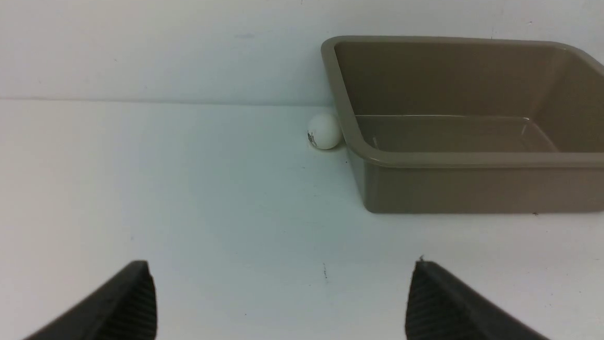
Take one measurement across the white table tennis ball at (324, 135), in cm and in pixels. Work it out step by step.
Physical size ≈ 4.0 cm
Edge pixels: (324, 113), (324, 149)
Size in pixels = 149 - 113 = 36 px
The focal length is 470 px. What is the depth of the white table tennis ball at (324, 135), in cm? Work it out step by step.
Distance = focal length × physical size / size in pixels = 470 × 4.0 / 36 = 52.2 cm
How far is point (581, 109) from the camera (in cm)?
52.4
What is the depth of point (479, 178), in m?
0.401
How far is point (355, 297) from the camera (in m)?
0.380
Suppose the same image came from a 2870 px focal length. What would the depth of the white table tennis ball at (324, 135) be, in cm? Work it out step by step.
Distance = focal length × physical size / size in pixels = 2870 × 4.0 / 36 = 318.9 cm
